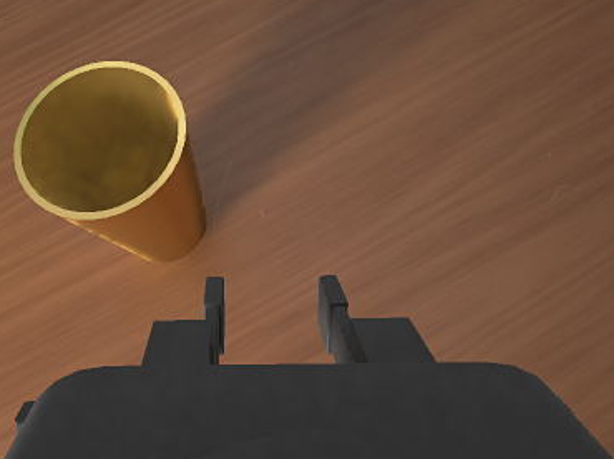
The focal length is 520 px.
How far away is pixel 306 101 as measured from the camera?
1.097 feet

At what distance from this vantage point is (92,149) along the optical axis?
25.1 centimetres

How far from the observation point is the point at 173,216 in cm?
23.2

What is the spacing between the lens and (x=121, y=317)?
0.291 m

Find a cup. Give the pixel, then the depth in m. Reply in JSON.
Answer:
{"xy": [115, 158], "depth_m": 0.269}

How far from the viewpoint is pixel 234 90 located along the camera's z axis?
1.105 ft
